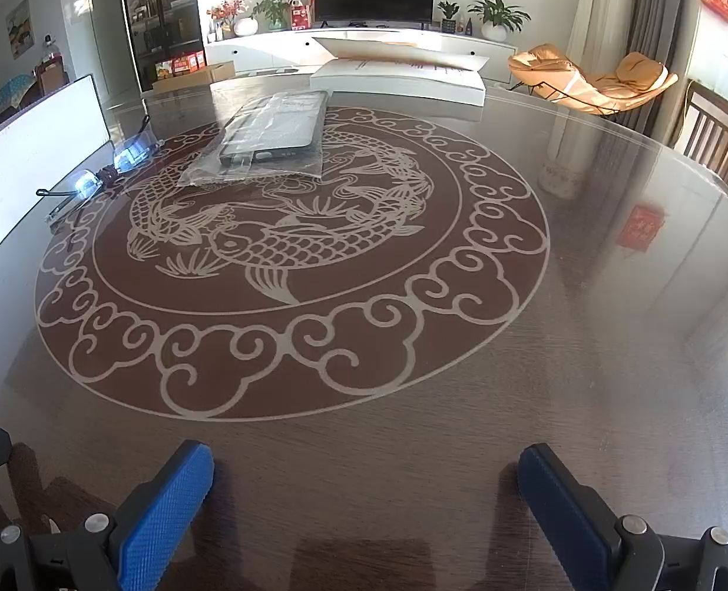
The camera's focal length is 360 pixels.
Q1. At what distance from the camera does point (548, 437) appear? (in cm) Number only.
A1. 11.4

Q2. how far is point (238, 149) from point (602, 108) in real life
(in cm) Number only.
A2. 203.4

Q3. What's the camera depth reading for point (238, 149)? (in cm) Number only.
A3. 24.7

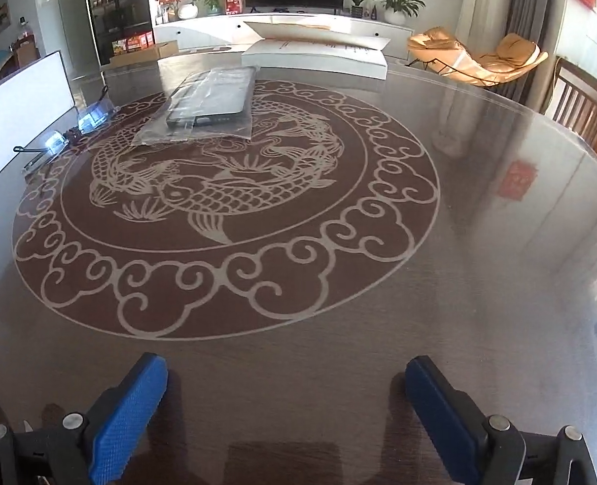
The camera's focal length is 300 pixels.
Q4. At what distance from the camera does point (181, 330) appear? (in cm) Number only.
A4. 12.2

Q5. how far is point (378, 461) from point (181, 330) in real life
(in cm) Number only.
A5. 9.9

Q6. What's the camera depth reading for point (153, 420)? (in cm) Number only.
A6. 9.5

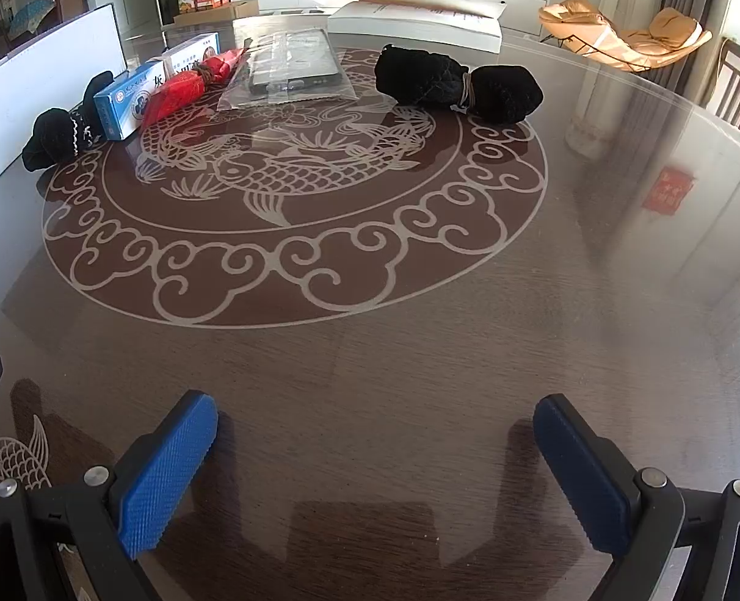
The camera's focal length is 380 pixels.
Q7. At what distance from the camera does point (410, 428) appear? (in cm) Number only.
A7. 11.5

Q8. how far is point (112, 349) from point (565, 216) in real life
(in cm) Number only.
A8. 22.4

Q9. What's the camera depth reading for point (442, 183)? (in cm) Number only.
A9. 18.7

